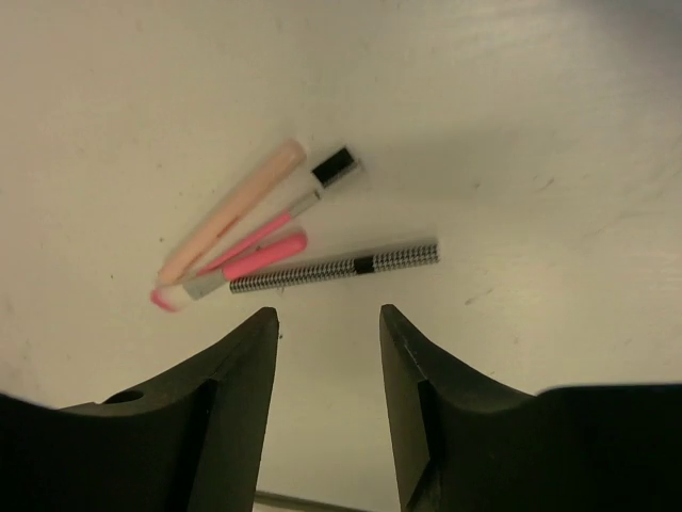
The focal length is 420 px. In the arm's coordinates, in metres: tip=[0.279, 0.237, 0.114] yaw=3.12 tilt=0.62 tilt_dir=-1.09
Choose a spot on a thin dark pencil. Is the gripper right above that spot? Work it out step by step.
Thin dark pencil: pixel (336, 267)
Going straight down, the gripper lands at: (386, 242)
Error right in the picture ≈ -0.028 m
Error up in the picture ≈ -0.016 m
Picture right, in the arm's axes = (cos(yaw), sin(yaw)) = (cos(3.12), sin(3.12)) = (-1.000, 0.022)
Picture up, in the arm's axes = (-sin(yaw), cos(yaw)) = (-0.022, -1.000)
Move = error right × picture right + error up × picture up = -0.028 × (-1.000, 0.022) + (-0.016) × (-0.022, -1.000) = (0.028, 0.015) m
New position = tip + move = (0.279, 0.237) + (0.028, 0.015) = (0.307, 0.252) m
Distance to move = √(0.028² + 0.015²) = 0.032 m
Lined up (within 0.02 m)? 0.032 ≥ 0.02, so no
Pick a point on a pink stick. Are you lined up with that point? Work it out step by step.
Pink stick: pixel (266, 254)
Going straight down, the gripper lands at: (386, 242)
Error right in the picture ≈ -0.069 m
Error up in the picture ≈ -0.010 m
Picture right, in the arm's axes = (cos(yaw), sin(yaw)) = (cos(3.12), sin(3.12)) = (-1.000, 0.022)
Picture up, in the arm's axes = (-sin(yaw), cos(yaw)) = (-0.022, -1.000)
Move = error right × picture right + error up × picture up = -0.069 × (-1.000, 0.022) + (-0.010) × (-0.022, -1.000) = (0.069, 0.008) m
New position = tip + move = (0.279, 0.237) + (0.069, 0.008) = (0.348, 0.245) m
Distance to move = √(0.069² + 0.008²) = 0.069 m
Lined up (within 0.02 m)? 0.069 ≥ 0.02, so no
